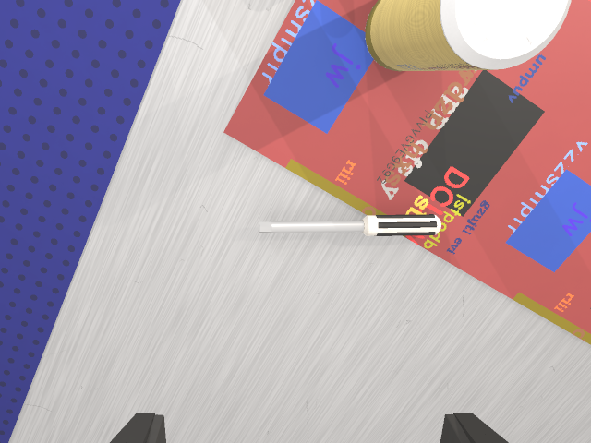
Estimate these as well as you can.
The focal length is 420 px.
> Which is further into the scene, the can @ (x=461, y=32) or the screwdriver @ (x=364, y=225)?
screwdriver
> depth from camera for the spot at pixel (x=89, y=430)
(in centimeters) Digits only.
39.4
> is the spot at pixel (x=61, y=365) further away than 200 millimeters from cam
yes
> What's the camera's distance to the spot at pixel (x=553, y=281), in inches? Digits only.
14.8
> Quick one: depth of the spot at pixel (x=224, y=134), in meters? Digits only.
0.311
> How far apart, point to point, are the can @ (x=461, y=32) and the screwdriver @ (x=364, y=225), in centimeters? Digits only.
17.5
